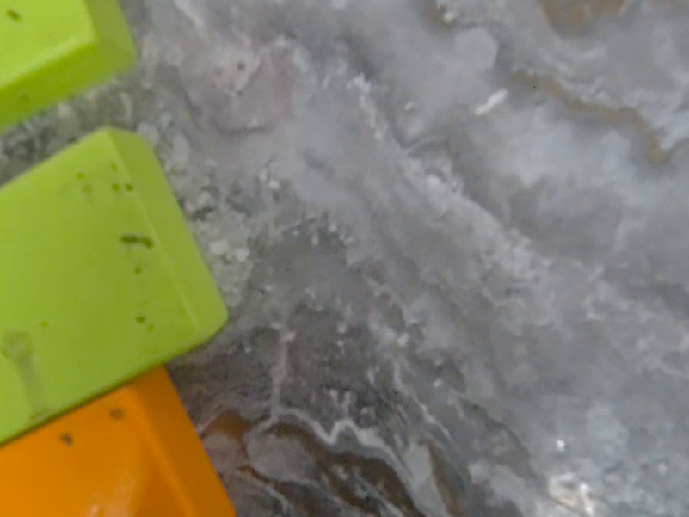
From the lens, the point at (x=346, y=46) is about 0.087 meters away.
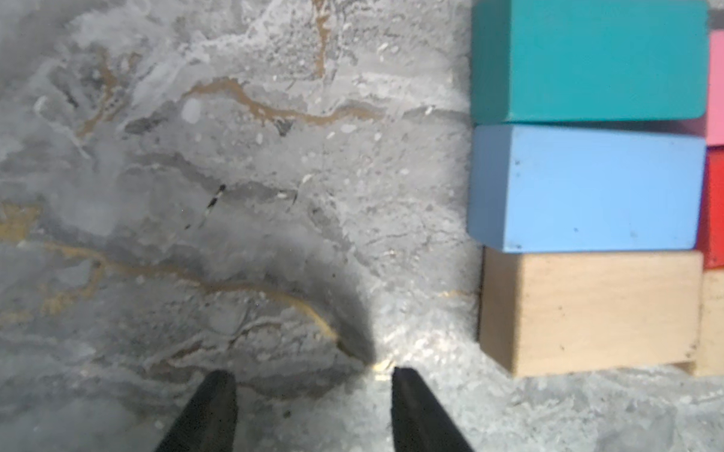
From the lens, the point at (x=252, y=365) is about 0.101 meters away.
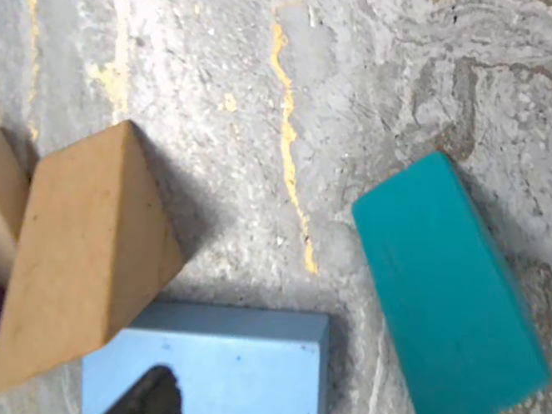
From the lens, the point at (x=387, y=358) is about 0.159 meters away.
